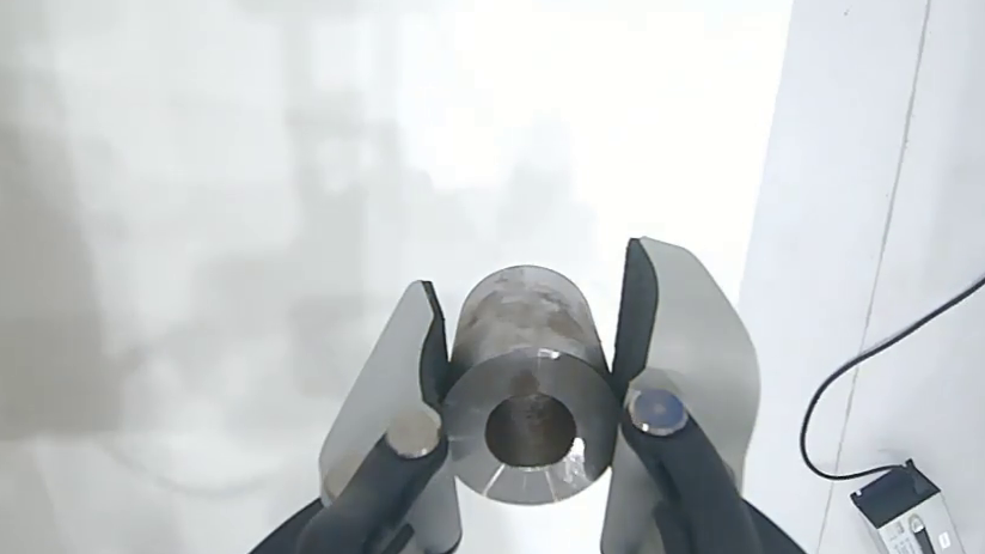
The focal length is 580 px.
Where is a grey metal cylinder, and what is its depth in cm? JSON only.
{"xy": [530, 412], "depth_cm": 11.0}
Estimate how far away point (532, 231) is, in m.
0.200
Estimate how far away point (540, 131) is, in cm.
18.7
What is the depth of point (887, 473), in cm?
96.2
